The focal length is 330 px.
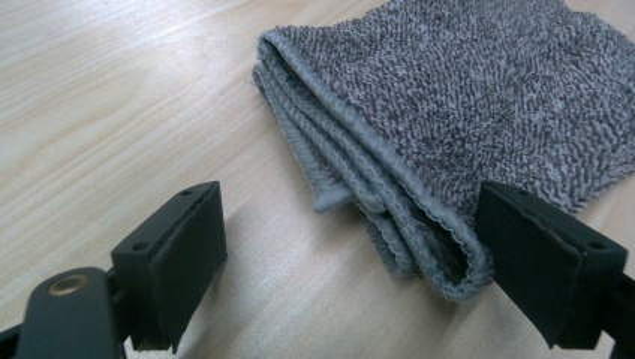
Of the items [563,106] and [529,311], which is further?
[563,106]

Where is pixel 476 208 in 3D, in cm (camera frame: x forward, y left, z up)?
(8.6, -4.2, -0.8)

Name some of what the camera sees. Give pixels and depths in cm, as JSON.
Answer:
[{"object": "cloth", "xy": [465, 97], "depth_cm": 11.3}]

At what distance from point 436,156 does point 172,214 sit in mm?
72

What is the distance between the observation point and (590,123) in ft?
0.375

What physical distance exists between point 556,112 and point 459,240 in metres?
0.074

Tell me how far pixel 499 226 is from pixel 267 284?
0.066 meters

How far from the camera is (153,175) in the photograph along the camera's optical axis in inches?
4.55

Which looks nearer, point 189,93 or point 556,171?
point 556,171

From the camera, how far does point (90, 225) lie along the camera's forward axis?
106 mm

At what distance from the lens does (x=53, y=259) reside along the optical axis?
10.0 centimetres

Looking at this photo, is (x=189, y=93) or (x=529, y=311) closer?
(x=529, y=311)

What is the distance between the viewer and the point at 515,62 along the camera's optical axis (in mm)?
126

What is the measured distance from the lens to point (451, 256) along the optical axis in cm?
8.3

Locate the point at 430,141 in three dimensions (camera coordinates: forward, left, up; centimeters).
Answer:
(10.0, -3.5, 1.2)

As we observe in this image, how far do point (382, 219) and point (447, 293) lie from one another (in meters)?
0.027

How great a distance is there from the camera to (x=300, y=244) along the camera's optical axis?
105mm

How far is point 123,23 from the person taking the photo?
155 mm
